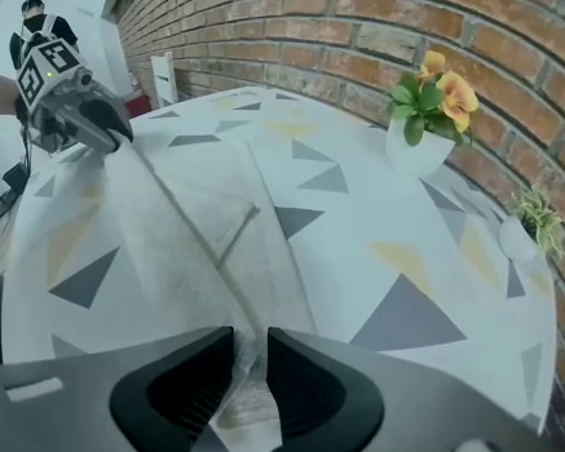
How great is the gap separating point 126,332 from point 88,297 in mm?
49

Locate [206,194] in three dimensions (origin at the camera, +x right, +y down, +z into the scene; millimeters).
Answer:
(-76, -33, 184)

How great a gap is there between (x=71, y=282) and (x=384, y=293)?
257 mm

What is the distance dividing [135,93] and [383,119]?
2051 mm

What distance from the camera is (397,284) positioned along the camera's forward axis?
14.4 centimetres

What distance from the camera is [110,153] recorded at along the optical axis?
0.655 ft

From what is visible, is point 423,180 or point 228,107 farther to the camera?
point 228,107

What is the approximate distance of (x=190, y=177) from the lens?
7.87 inches

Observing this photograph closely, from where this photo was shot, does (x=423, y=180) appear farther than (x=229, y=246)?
Yes

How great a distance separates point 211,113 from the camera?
13.18 inches

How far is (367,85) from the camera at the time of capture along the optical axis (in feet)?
1.036

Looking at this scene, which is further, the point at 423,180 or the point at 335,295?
the point at 423,180

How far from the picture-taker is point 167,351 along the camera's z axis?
6.2cm

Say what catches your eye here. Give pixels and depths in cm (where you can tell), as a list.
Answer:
- brick wall (506, 3)
- towel (247, 366): 10.2 cm

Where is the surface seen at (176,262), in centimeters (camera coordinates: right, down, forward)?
(-7.7, 2.7, 12.7)

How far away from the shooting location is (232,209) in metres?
0.174

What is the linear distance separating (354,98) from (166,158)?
1.194 feet

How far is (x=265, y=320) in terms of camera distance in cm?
12.3
